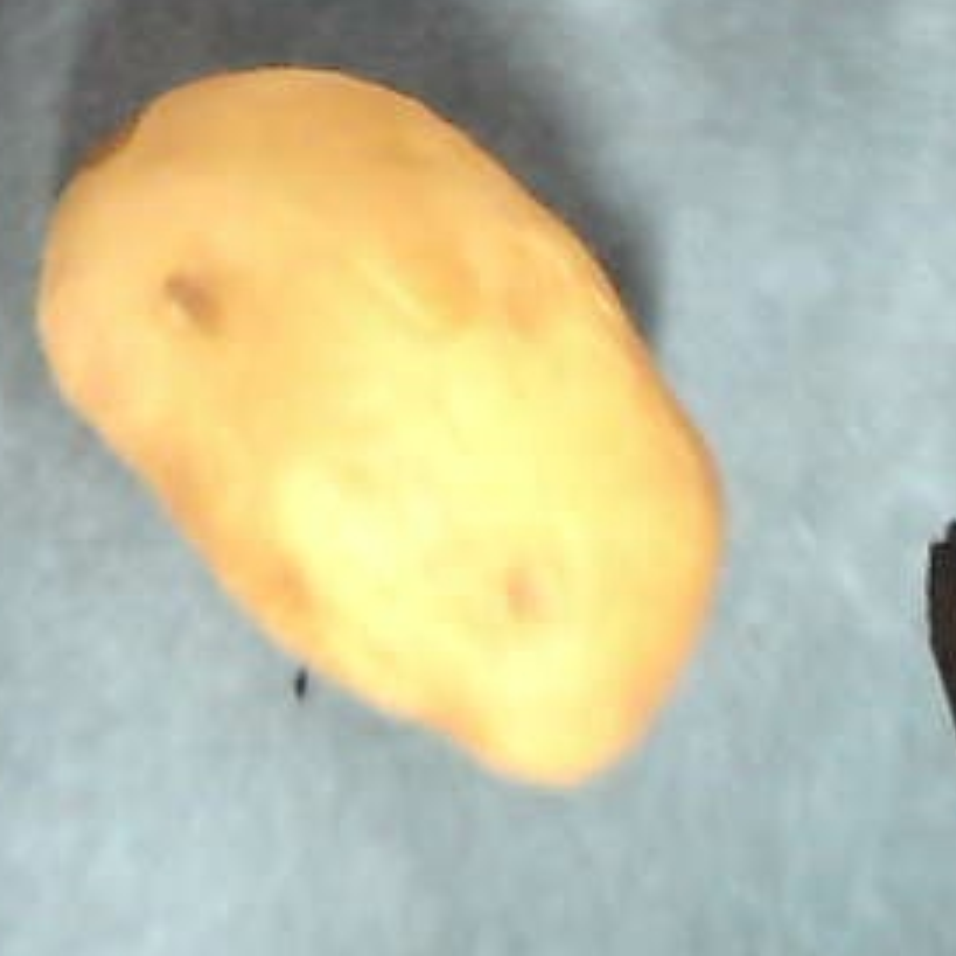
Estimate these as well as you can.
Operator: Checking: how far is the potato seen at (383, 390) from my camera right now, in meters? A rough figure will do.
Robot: Around 0.16 meters
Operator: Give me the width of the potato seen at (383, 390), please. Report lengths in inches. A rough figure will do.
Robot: Around 2 inches
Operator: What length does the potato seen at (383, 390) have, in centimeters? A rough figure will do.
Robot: Around 9 centimeters
